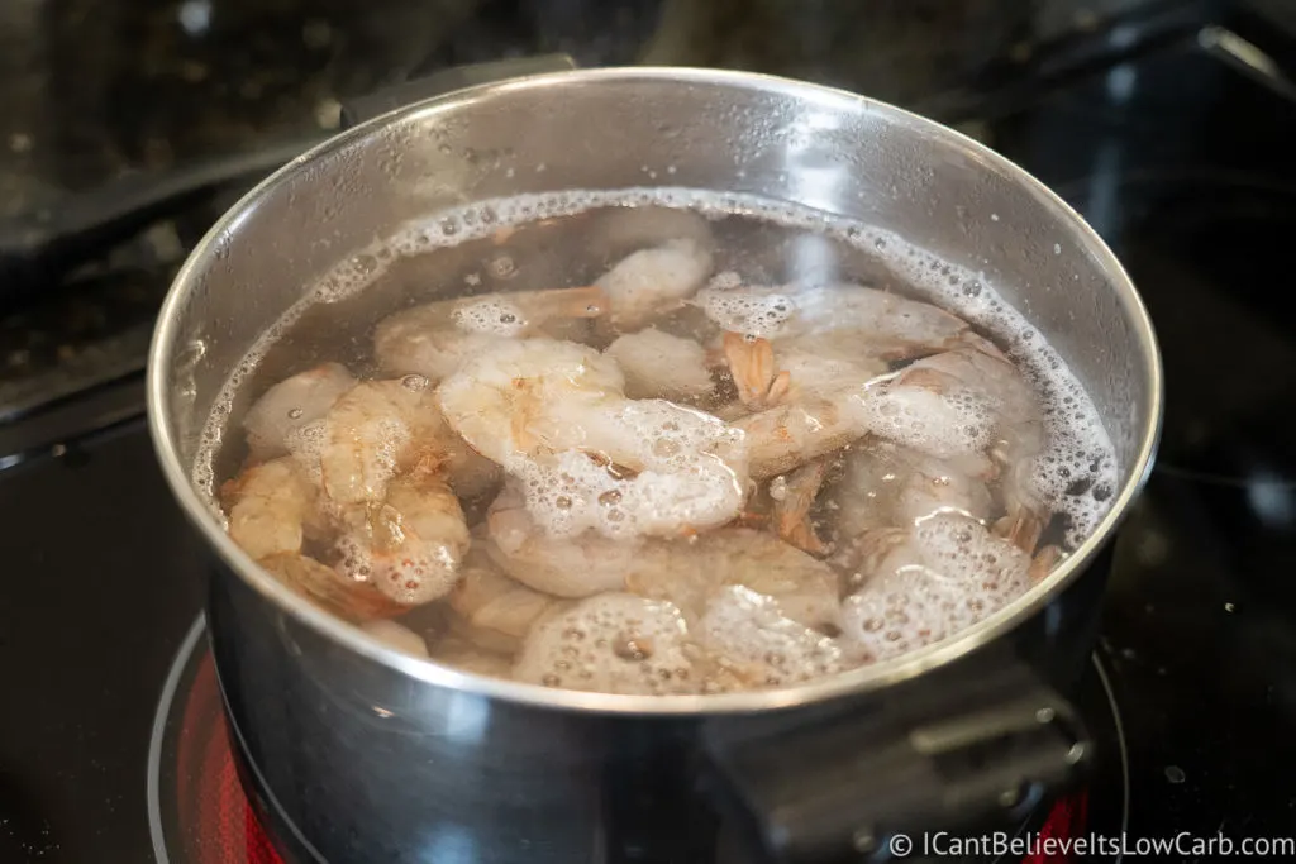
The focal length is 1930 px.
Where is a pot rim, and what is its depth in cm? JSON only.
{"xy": [644, 703], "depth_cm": 31.1}
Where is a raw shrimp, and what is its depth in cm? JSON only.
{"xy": [662, 564], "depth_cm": 38.9}
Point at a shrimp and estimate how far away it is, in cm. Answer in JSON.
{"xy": [594, 443], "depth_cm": 41.6}
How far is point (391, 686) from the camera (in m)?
0.32
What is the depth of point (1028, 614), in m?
0.33
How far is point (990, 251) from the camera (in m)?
0.45
